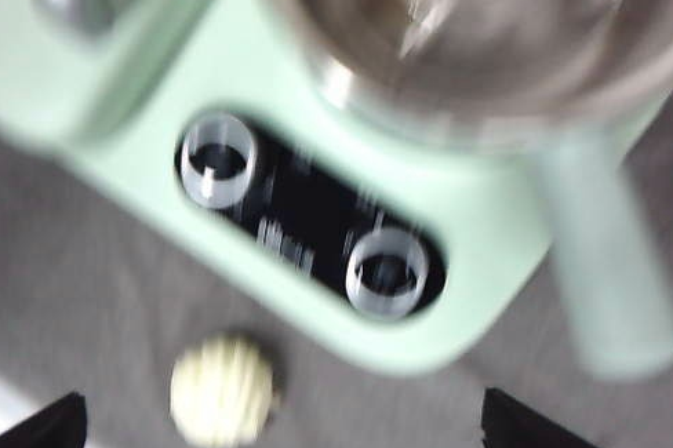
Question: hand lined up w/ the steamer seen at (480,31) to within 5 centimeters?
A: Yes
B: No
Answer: B

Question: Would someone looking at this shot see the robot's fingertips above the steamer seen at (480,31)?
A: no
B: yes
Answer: A

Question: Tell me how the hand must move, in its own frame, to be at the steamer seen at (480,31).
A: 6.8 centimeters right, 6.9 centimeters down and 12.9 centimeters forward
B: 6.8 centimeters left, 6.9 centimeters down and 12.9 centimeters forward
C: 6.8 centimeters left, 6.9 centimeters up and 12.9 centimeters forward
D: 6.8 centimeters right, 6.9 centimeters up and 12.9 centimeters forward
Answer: D

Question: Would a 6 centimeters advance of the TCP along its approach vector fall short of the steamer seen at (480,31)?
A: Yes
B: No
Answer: A

